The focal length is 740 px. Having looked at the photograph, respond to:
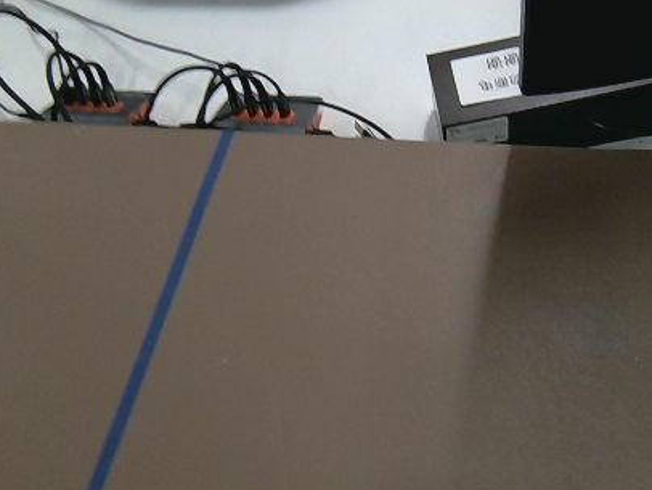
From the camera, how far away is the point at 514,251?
468 millimetres

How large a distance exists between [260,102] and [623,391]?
0.382 m

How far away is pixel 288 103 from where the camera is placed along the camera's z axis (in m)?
0.649

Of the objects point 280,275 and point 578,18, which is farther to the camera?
point 280,275

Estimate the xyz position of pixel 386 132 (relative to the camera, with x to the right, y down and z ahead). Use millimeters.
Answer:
(53, -98, 651)

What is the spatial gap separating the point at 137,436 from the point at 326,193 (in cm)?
20.1

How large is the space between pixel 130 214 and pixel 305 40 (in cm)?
28.7

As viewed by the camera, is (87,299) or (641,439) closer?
(641,439)

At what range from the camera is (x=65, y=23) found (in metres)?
0.819

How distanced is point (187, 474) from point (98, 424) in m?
0.069

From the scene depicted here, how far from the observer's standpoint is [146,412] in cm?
46.8

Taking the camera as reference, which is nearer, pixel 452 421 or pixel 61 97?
pixel 452 421

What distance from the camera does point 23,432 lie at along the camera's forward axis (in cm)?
47.9

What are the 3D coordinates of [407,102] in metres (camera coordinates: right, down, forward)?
(0.073, -0.129, 0.672)

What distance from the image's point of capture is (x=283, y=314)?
0.481 meters

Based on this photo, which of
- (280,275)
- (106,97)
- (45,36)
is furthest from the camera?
(45,36)

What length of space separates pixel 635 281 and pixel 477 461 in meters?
0.149

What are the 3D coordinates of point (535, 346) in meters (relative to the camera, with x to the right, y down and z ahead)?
(0.126, 0.061, 0.436)

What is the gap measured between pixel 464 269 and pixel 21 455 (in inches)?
11.79

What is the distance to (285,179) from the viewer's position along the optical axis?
0.534 meters

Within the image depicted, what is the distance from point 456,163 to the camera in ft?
1.674

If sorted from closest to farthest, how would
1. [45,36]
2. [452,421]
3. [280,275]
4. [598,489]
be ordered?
[598,489] < [452,421] < [280,275] < [45,36]

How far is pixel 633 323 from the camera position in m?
0.429
